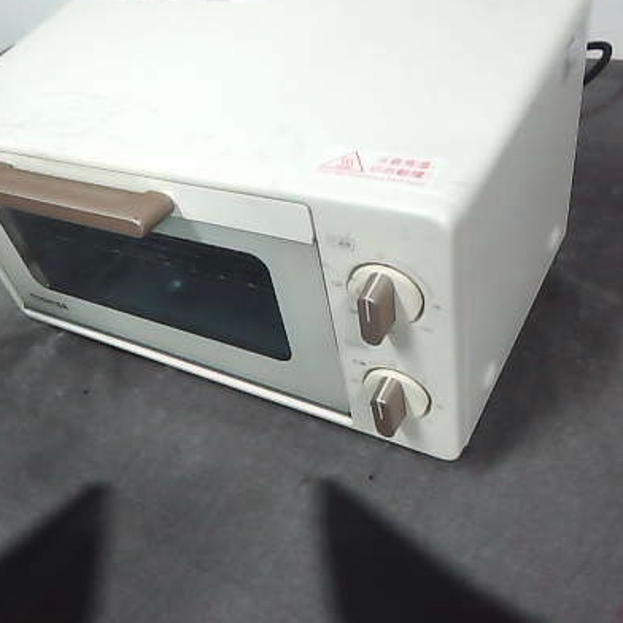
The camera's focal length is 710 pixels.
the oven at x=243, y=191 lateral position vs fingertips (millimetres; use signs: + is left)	-16
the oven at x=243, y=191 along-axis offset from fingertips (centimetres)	23.3
